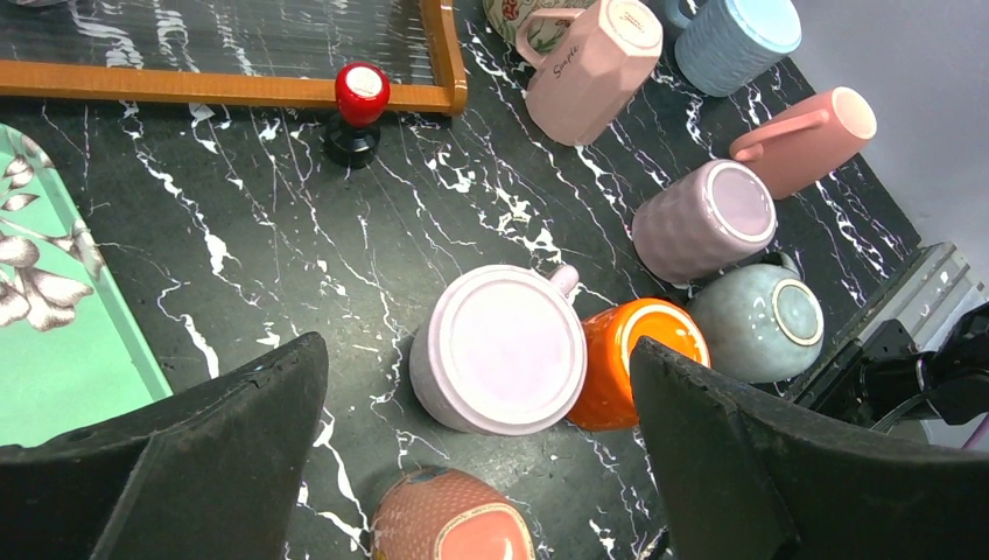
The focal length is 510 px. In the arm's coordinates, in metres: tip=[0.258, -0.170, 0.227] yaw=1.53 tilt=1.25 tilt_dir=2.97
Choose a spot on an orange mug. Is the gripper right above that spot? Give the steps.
Orange mug: at (650, 317)
Spot straight below the gripper: (365, 414)
Error right in the picture ≈ 0.170 m
Error up in the picture ≈ 0.061 m
Picture right, in the arm's axes = (cos(yaw), sin(yaw)) = (cos(1.53), sin(1.53)) = (0.041, 0.999)
Picture up, in the arm's axes = (-sin(yaw), cos(yaw)) = (-0.999, 0.041)
Move = error right × picture right + error up × picture up = 0.170 × (0.041, 0.999) + 0.061 × (-0.999, 0.041) = (-0.054, 0.172) m
Target = tip + move = (0.258, -0.170) + (-0.054, 0.172) = (0.204, 0.002) m
Length of the move = √((-0.054)² + 0.172²) = 0.180 m
Lined up (within 0.02 m)? 0.180 ≥ 0.02, so no
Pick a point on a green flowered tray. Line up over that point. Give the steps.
Green flowered tray: at (81, 373)
Spot straight below the gripper: (365, 414)
Error right in the picture ≈ -0.162 m
Error up in the picture ≈ 0.016 m
Picture right, in the arm's axes = (cos(yaw), sin(yaw)) = (cos(1.53), sin(1.53)) = (0.041, 0.999)
Picture up, in the arm's axes = (-sin(yaw), cos(yaw)) = (-0.999, 0.041)
Move = error right × picture right + error up × picture up = -0.162 × (0.041, 0.999) + 0.016 × (-0.999, 0.041) = (-0.023, -0.161) m
Target = tip + move = (0.258, -0.170) + (-0.023, -0.161) = (0.235, -0.331) m
Length of the move = √((-0.023)² + (-0.161)²) = 0.163 m
Lined up before moving (within 0.02 m)? 0.163 ≥ 0.02, so no
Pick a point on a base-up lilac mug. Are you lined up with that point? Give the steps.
Base-up lilac mug: at (499, 344)
Spot straight below the gripper: (365, 414)
Error right in the picture ≈ 0.062 m
Error up in the picture ≈ 0.035 m
Picture right, in the arm's axes = (cos(yaw), sin(yaw)) = (cos(1.53), sin(1.53)) = (0.041, 0.999)
Picture up, in the arm's axes = (-sin(yaw), cos(yaw)) = (-0.999, 0.041)
Move = error right × picture right + error up × picture up = 0.062 × (0.041, 0.999) + 0.035 × (-0.999, 0.041) = (-0.032, 0.063) m
Target = tip + move = (0.258, -0.170) + (-0.032, 0.063) = (0.226, -0.107) m
Length of the move = √((-0.032)² + 0.063²) = 0.071 m
Lined up (within 0.02 m)? 0.071 ≥ 0.02, so no
